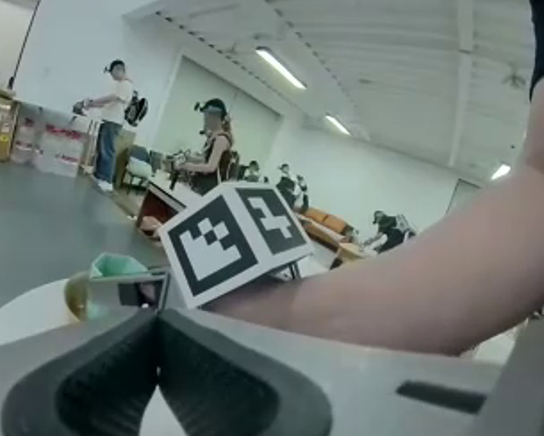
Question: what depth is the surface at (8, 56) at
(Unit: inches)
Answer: 74.7 inches

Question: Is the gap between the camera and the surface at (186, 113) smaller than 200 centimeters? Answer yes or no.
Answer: no

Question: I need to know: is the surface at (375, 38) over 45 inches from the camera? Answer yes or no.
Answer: yes

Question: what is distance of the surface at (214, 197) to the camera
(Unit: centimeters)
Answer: 18.1 centimeters

